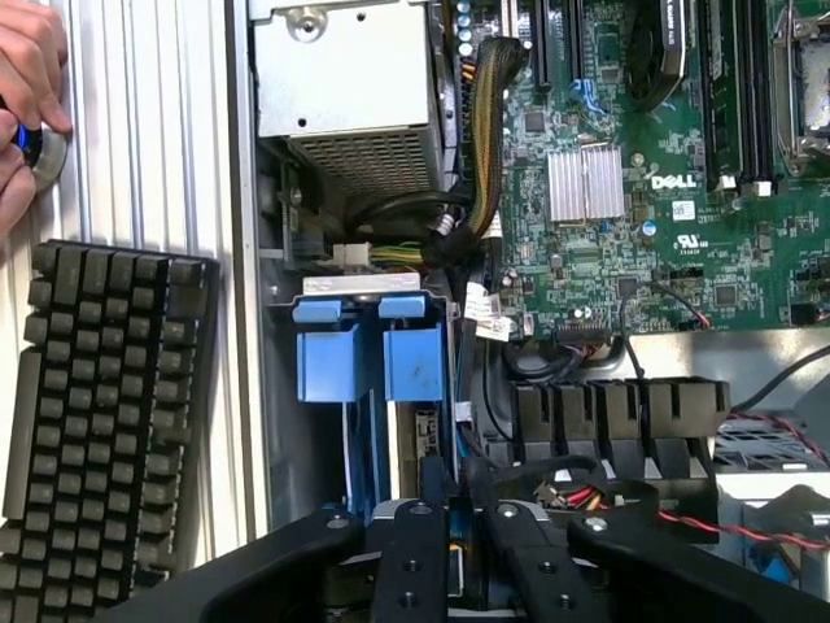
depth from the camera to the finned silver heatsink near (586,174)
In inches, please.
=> 12.2 inches, roughly.
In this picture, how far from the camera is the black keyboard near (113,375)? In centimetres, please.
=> Estimated at 33.6 centimetres.
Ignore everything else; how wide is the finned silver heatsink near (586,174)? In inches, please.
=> Close to 1.7 inches.
